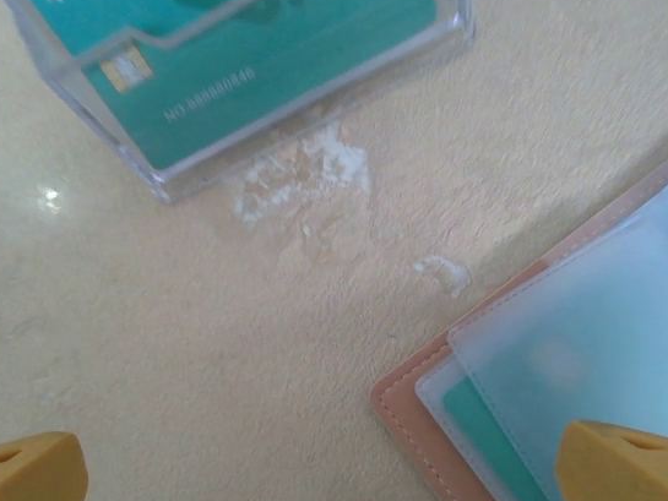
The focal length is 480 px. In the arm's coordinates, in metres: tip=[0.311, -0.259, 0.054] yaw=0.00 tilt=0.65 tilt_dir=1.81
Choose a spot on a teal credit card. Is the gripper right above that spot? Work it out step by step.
Teal credit card: pixel (184, 97)
Spot straight below the gripper: (338, 421)
Offset right in the image ≈ -0.038 m
Offset up in the image ≈ 0.086 m
Image right, in the arm's axes = (cos(yaw), sin(yaw)) = (cos(0.00), sin(0.00)) = (1.000, 0.000)
Image up, in the arm's axes = (-sin(yaw), cos(yaw)) = (0.000, 1.000)
Move = offset right × image right + offset up × image up = -0.038 × (1.000, 0.000) + 0.086 × (0.000, 1.000) = (-0.038, 0.086) m
Target = tip + move = (0.311, -0.259) + (-0.038, 0.086) = (0.273, -0.173) m
Distance to move = √((-0.038)² + 0.086²) = 0.094 m
Lined up (within 0.02 m)? 0.094 ≥ 0.02, so no
